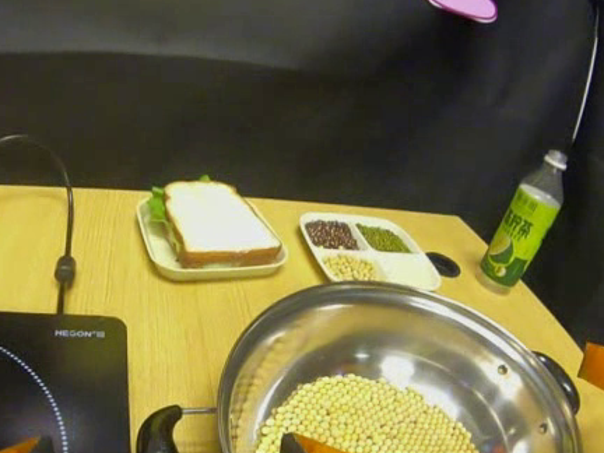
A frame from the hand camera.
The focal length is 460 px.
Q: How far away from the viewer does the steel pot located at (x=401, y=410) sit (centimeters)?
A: Maybe 29.2 cm.
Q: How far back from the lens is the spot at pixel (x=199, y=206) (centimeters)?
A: The camera is 46.1 cm from the spot at pixel (x=199, y=206).
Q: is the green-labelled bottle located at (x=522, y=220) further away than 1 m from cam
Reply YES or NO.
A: NO.
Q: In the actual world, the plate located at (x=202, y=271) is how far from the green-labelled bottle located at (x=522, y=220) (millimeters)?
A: Straight line: 362 mm.
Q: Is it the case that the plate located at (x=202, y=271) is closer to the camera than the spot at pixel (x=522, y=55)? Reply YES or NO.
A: YES.
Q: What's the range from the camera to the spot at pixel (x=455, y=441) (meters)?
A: Roughly 0.276 m from the viewpoint.
